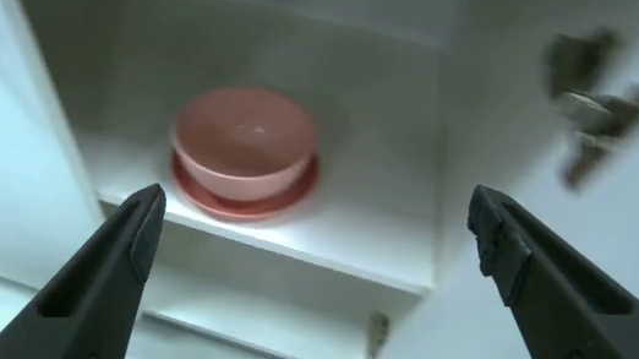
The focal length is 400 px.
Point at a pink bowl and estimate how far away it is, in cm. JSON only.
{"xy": [242, 140], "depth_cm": 44.0}
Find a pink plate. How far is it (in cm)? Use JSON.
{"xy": [235, 211], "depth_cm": 40.2}
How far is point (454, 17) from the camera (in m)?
0.639
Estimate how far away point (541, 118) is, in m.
0.268
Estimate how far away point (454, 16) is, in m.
0.639
